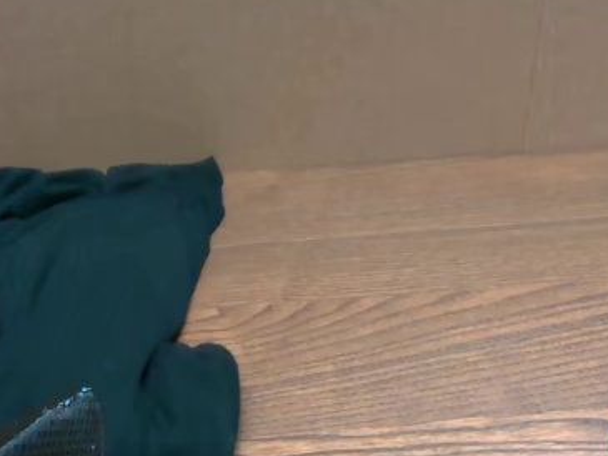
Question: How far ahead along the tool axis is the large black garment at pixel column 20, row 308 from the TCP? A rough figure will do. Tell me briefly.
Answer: The large black garment at pixel column 20, row 308: 233 millimetres.

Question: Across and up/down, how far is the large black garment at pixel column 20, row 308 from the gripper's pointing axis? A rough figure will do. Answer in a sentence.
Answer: To center the large black garment at pixel column 20, row 308 on the tool axis, the gripper moves 232 millimetres left and 139 millimetres down.

